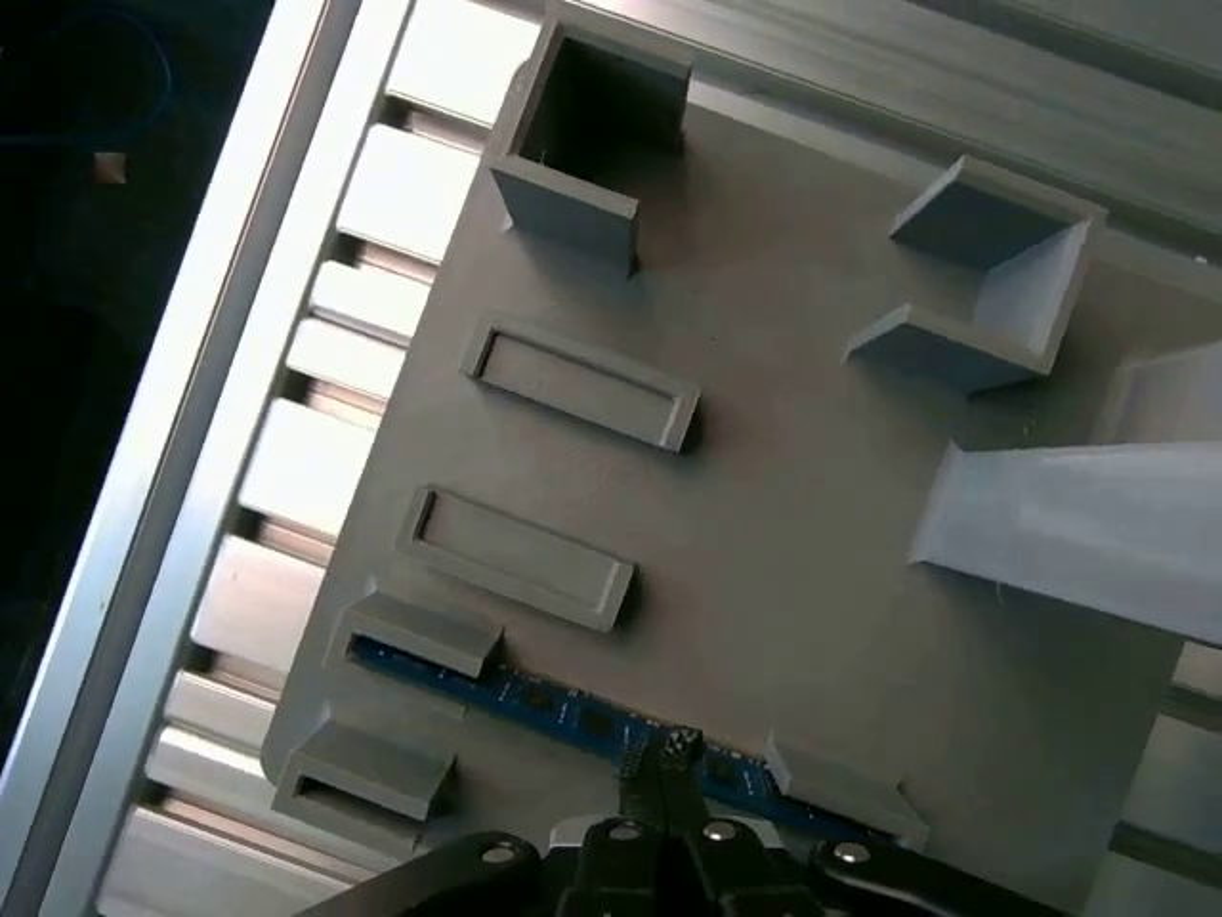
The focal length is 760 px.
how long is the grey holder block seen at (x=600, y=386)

~57 mm

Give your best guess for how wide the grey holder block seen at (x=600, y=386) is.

~17 mm

